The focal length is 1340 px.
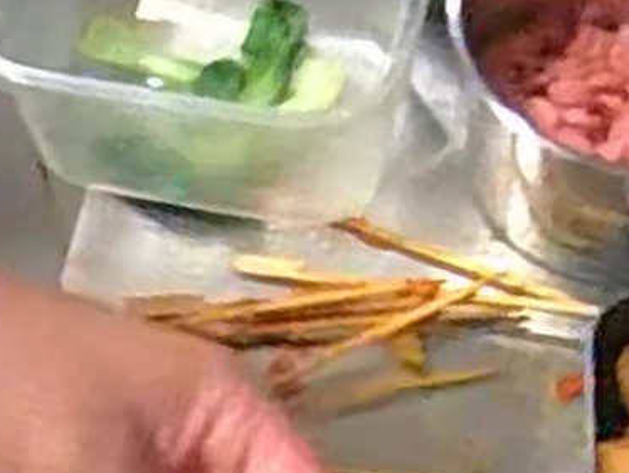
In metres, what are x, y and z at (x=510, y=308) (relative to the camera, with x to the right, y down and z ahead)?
(0.085, 0.031, 0.590)

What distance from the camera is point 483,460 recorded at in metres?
0.563

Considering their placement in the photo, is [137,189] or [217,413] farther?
[137,189]

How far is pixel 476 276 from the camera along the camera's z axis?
23.72 inches

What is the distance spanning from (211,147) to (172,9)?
13.3cm

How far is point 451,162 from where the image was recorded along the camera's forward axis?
0.728 meters

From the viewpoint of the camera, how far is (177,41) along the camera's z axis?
2.189 feet

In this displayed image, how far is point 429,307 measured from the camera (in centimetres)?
58.4

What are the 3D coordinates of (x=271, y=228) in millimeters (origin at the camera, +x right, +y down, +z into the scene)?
(-20, -4, 613)

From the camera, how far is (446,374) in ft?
1.905

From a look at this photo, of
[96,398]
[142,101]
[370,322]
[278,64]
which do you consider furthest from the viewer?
[278,64]

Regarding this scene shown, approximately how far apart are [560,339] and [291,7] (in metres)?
0.208

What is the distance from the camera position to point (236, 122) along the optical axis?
1.729 ft

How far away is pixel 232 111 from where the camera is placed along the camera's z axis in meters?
0.525

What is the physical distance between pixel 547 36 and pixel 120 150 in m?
0.211

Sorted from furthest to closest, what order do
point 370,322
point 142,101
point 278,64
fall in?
point 278,64, point 370,322, point 142,101

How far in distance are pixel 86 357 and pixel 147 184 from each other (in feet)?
0.989

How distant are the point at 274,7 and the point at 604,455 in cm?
27.4

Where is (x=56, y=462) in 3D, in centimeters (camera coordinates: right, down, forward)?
(-5.5, 4.8, 28.3)

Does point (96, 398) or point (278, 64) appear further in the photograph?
point (278, 64)

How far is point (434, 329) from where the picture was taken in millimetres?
589

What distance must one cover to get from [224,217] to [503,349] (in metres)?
0.138
